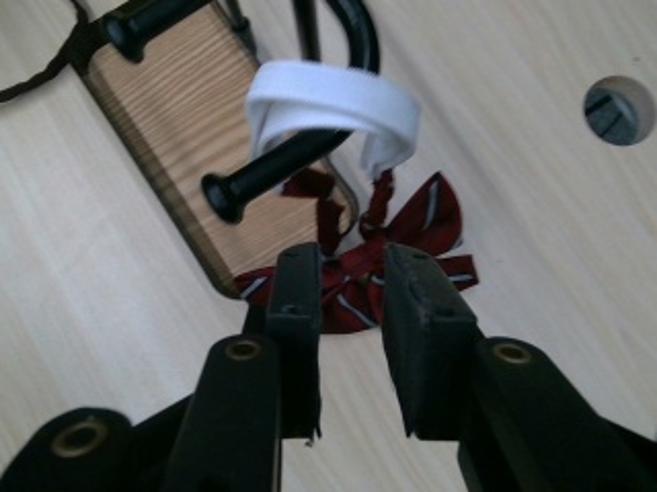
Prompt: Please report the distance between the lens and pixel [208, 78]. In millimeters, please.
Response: roughly 288 millimeters

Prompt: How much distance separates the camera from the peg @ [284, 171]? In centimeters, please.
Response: roughly 10.2 centimeters

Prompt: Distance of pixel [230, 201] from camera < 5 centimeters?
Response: no

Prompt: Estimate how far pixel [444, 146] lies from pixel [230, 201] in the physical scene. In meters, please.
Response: roughly 0.231 meters

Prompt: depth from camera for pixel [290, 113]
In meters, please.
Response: roughly 0.102 meters

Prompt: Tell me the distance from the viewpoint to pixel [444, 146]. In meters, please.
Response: roughly 0.300 meters

